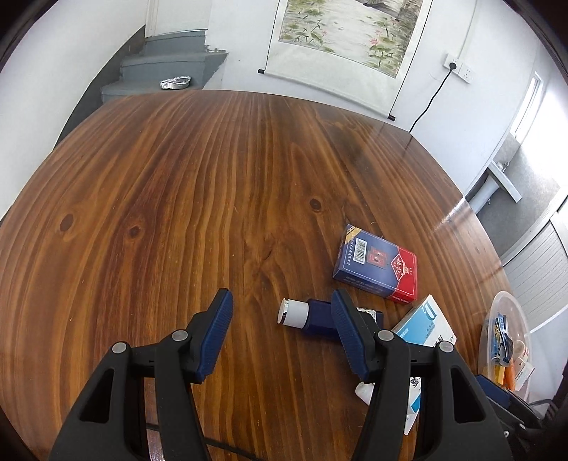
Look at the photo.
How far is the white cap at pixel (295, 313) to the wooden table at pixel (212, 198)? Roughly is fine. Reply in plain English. About 0.15 metres.
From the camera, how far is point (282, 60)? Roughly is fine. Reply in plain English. It's about 0.89 metres away.
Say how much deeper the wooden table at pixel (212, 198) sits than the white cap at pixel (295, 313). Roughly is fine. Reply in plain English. by 0.08 metres
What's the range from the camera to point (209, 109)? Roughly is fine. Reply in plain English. Roughly 0.37 metres.
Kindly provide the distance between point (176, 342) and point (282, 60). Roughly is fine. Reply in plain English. Close to 1.29 metres.
